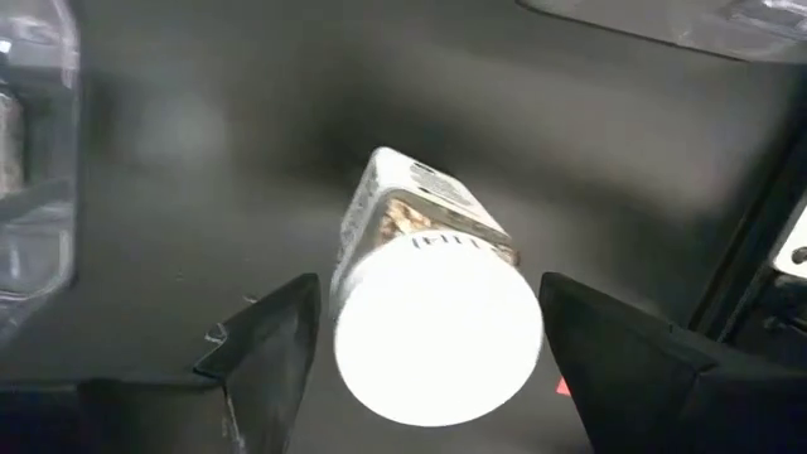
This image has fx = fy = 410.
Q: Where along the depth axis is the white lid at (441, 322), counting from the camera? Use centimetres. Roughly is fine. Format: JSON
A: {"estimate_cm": 9}
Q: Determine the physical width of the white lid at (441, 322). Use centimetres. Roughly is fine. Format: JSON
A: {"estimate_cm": 5}
